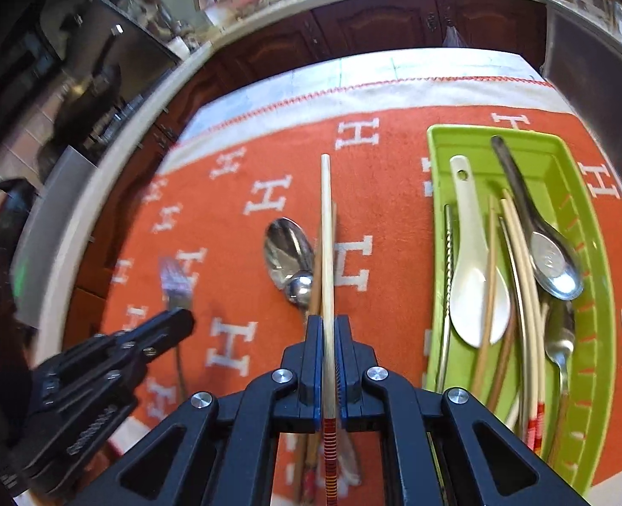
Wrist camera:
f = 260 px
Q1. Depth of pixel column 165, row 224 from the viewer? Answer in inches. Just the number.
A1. 12.5

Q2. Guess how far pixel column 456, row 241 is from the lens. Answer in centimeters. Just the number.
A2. 16.1

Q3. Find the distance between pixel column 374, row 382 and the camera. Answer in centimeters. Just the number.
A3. 7.3

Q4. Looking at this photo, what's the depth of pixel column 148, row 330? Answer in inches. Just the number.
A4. 4.7

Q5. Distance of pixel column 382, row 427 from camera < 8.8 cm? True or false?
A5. True

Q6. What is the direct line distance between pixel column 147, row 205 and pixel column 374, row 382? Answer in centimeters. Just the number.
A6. 44.2

